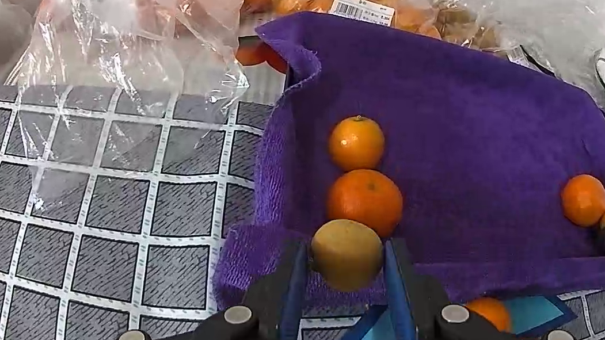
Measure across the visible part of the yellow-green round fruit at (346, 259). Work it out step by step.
Actual size ≈ 2.7 cm
Opposite edges: (346, 219), (346, 292)
Apparent size = 292 - 219 = 73 px
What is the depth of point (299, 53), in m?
0.224
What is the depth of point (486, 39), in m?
0.329
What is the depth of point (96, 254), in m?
0.152
